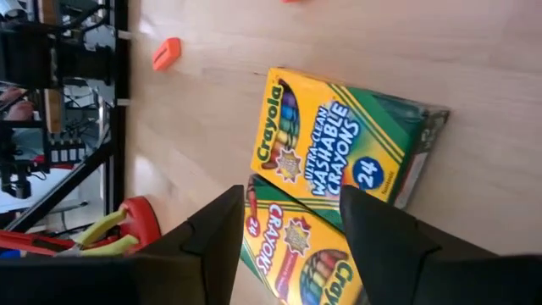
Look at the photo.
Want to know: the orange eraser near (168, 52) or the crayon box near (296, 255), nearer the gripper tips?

crayon box

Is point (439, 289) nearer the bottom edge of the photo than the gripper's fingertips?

yes

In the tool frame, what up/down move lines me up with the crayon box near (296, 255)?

down: 0.063 m

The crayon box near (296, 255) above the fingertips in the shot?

no

